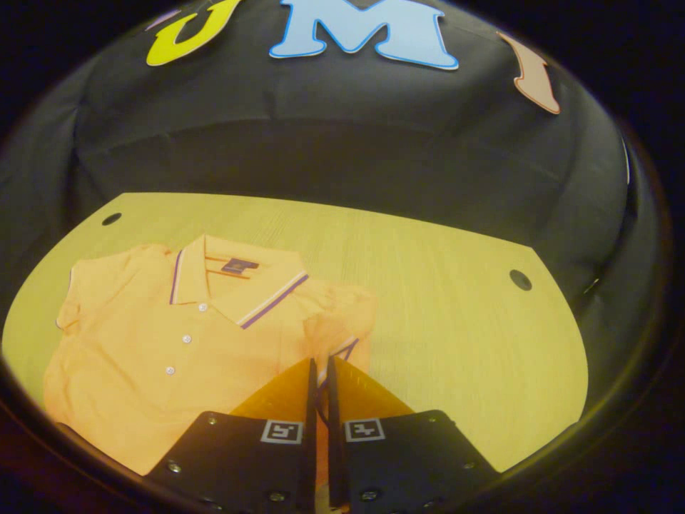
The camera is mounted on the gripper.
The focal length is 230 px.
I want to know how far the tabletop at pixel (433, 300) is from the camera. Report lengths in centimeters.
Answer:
26 cm.
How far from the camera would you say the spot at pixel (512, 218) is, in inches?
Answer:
16 in.
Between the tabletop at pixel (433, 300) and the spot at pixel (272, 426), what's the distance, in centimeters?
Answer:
24 cm.
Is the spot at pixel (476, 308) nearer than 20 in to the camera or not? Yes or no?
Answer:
Yes.
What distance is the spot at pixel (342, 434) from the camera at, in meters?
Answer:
0.06 m.
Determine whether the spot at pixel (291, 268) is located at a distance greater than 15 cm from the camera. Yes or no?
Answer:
Yes.
